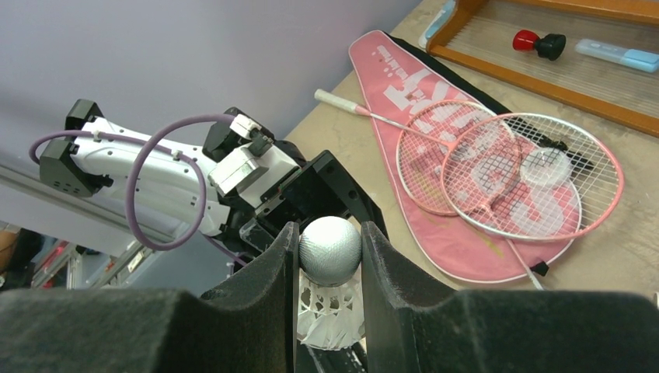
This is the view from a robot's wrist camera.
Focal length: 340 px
Q: Please compute the straight-line distance between point (104, 67) and point (367, 45). Measure in centimetres. Answer in JSON.
A: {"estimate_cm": 57.4}
Q: How much farther away does point (104, 67) sit than point (322, 234), in centimetres? Answer in JSON.
A: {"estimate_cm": 52.0}
Q: How far does point (367, 45) lie from the point of view of this shot, in centimetres? Answer in JSON.
A: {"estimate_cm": 83.7}
Q: Would you say point (43, 267) is behind point (564, 85), depth-wise, from the camera's view? Answer in JSON.
A: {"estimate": true}
Q: Estimate how far from the lens point (458, 130) is. Measure in centimetres. Answer in JSON.
A: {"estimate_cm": 60.4}
Q: What distance is point (451, 48) from the camera at, in centimetres? Answer in JSON.
A: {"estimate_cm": 72.4}
